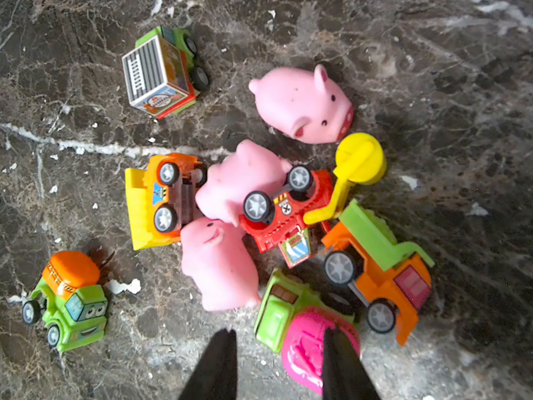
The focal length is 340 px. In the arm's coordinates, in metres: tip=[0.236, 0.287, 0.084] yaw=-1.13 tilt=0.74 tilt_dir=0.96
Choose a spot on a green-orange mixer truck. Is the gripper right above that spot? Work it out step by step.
Green-orange mixer truck: at (70, 298)
Where the gripper would land: (334, 292)
Error right in the picture: about -0.154 m
Error up in the picture: about -0.014 m
Picture right, in the arm's axes = (cos(yaw), sin(yaw)) = (cos(-1.13), sin(-1.13)) = (0.427, -0.904)
Picture up, in the arm's axes = (-sin(yaw), cos(yaw)) = (0.904, 0.427)
Move = error right * picture right + error up * picture up = -0.154 * (0.427, -0.904) + (-0.014) * (0.904, 0.427) = (-0.078, 0.133) m
Target = tip + move = (0.236, 0.287) + (-0.078, 0.133) = (0.158, 0.420) m
Length of the move = sqrt((-0.078)^2 + 0.133^2) = 0.154 m
Lined up (within 0.02 m)? 0.154 >= 0.02, so no
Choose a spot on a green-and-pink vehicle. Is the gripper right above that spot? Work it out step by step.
Green-and-pink vehicle: at (297, 320)
Where the gripper would land: (334, 292)
Error right in the picture: about -0.010 m
Error up in the picture: about -0.006 m
Picture right, in the arm's axes = (cos(yaw), sin(yaw)) = (cos(-1.13), sin(-1.13)) = (0.427, -0.904)
Picture up, in the arm's axes = (-sin(yaw), cos(yaw)) = (0.904, 0.427)
Move = error right * picture right + error up * picture up = -0.010 * (0.427, -0.904) + (-0.006) * (0.904, 0.427) = (-0.010, 0.006) m
Target = tip + move = (0.236, 0.287) + (-0.010, 0.006) = (0.226, 0.293) m
Length of the move = sqrt((-0.010)^2 + 0.006^2) = 0.012 m
Lined up (within 0.02 m)? 0.012 < 0.02, so yes
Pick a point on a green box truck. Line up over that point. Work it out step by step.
Green box truck: at (163, 71)
Where the gripper would land: (334, 292)
Error right in the picture: about -0.078 m
Error up in the picture: about 0.099 m
Picture right, in the arm's axes = (cos(yaw), sin(yaw)) = (cos(-1.13), sin(-1.13)) = (0.427, -0.904)
Picture up, in the arm's axes = (-sin(yaw), cos(yaw)) = (0.904, 0.427)
Move = error right * picture right + error up * picture up = -0.078 * (0.427, -0.904) + 0.099 * (0.904, 0.427) = (0.056, 0.113) m
Target = tip + move = (0.236, 0.287) + (0.056, 0.113) = (0.292, 0.400) m
Length of the move = sqrt(0.056^2 + 0.113^2) = 0.126 m
Lined up before moving (within 0.02 m)? 0.126 >= 0.02, so no
